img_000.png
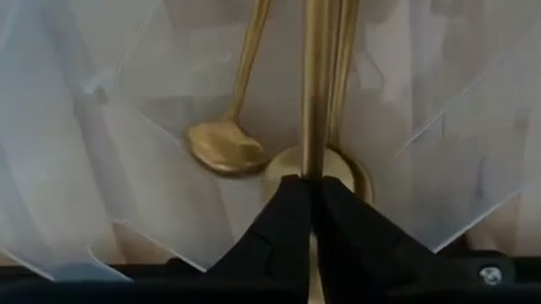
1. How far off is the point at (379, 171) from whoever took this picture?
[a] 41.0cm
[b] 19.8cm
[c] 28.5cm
b
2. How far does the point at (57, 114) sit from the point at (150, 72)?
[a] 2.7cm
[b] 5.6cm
b
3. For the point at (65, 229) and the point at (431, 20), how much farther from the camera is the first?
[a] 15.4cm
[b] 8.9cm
b
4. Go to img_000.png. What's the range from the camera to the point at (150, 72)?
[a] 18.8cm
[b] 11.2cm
a
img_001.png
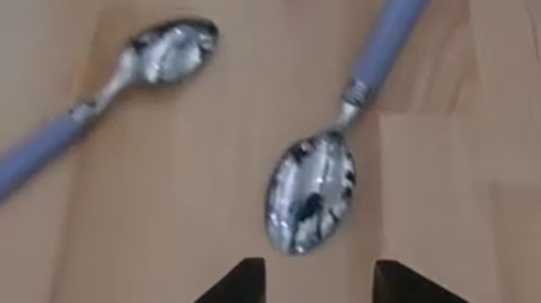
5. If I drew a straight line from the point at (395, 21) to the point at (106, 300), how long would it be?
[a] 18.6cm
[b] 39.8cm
a
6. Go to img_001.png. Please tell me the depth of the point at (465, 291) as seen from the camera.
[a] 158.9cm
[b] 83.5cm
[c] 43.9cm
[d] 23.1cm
d
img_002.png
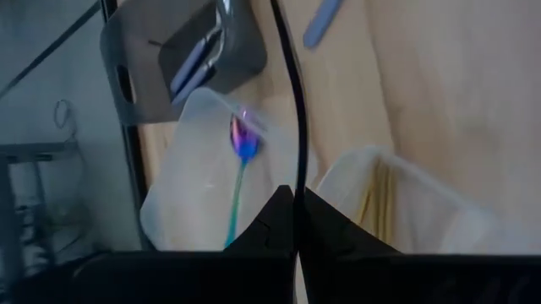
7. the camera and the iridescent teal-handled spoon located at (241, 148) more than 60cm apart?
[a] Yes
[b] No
b
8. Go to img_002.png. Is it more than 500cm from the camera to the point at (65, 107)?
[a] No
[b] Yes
a
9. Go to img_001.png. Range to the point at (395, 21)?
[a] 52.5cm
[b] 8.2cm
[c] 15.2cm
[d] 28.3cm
d
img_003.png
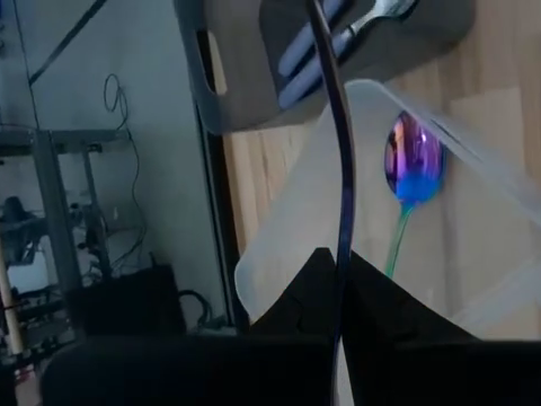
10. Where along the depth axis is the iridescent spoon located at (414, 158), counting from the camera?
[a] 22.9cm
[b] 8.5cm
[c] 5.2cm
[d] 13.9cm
a
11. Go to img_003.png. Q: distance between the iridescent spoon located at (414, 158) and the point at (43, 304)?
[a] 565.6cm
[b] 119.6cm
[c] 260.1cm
c
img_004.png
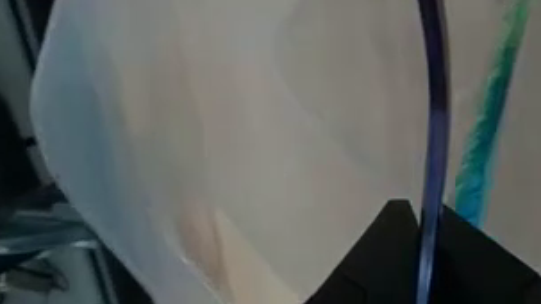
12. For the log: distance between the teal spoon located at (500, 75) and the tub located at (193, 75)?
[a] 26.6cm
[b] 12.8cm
b
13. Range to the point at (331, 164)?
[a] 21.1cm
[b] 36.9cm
a
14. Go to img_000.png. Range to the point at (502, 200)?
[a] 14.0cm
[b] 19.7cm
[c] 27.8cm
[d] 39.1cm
b
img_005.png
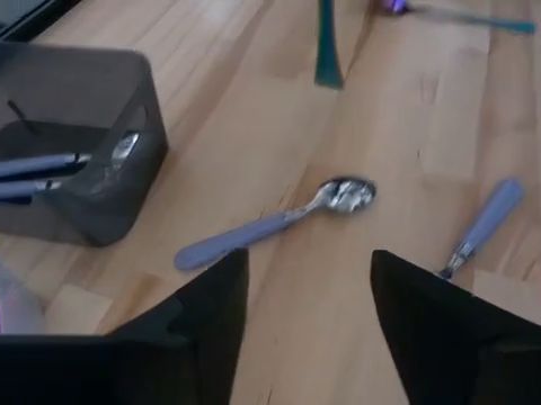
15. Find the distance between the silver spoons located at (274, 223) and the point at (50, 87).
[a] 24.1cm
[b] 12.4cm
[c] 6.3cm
a
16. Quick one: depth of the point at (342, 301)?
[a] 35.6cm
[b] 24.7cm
b
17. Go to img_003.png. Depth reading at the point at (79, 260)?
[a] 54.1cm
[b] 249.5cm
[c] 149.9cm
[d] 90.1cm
b
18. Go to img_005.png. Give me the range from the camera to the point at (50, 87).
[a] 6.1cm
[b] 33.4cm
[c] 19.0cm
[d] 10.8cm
b
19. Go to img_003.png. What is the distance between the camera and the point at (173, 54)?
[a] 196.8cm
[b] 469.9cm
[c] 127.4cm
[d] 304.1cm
a
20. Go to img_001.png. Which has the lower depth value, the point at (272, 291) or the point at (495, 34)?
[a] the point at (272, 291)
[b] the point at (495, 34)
a
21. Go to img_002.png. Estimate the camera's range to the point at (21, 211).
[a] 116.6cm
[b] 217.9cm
b
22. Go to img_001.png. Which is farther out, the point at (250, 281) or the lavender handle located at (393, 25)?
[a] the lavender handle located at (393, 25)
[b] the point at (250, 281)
a
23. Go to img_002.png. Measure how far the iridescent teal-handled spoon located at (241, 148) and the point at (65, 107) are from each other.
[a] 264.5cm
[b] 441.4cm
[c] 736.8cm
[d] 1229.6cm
a
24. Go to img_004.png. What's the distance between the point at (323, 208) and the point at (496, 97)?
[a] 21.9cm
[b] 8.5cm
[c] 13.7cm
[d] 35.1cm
b
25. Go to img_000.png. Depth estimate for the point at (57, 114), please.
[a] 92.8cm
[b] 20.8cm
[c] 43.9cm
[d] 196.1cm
b
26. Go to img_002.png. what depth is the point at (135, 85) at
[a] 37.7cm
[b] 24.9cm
a
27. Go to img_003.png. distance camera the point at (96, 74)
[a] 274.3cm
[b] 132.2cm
a
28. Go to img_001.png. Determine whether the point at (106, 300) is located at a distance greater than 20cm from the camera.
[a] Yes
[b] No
a
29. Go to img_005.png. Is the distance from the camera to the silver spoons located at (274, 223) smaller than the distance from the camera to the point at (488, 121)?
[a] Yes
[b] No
a
